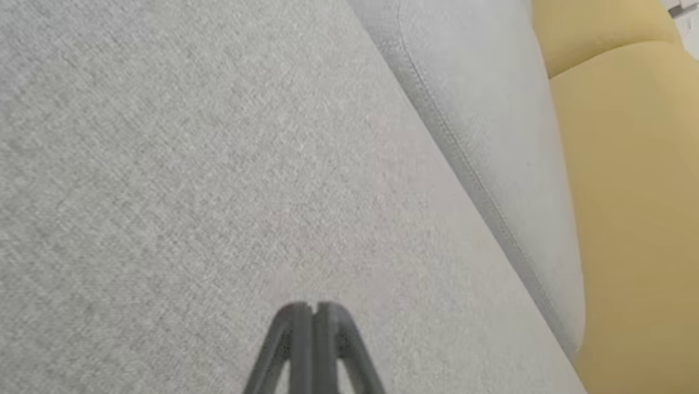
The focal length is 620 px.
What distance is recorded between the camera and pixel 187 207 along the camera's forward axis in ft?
0.626

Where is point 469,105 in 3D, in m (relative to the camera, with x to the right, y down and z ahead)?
(0.135, -0.102, 0.724)

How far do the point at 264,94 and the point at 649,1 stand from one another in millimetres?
1917

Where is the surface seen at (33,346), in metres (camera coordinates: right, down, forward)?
(-0.073, 0.034, 0.134)

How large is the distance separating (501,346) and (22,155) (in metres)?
0.302

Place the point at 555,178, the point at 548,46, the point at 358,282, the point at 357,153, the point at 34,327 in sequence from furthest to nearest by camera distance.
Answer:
the point at 548,46 → the point at 555,178 → the point at 357,153 → the point at 358,282 → the point at 34,327

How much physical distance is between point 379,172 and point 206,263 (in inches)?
5.94

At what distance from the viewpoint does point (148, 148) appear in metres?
0.187

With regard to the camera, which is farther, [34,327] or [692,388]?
[692,388]

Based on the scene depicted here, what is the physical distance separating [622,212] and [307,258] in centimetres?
104.6

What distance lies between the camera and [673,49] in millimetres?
1594

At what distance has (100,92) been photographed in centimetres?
17.9

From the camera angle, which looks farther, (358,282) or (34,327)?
(358,282)

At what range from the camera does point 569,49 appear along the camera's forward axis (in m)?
1.813

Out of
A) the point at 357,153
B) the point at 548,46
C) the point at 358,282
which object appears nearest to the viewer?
the point at 358,282

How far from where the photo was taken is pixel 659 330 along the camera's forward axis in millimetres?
896

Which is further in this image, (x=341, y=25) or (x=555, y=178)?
(x=555, y=178)

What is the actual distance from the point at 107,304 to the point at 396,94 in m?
0.310

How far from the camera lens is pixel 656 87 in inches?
56.81

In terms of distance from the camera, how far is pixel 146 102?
19.4 centimetres

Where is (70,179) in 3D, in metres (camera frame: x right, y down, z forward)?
(-0.073, -0.005, 0.159)

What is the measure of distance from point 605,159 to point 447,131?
0.746 m

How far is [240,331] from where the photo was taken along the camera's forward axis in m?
0.189
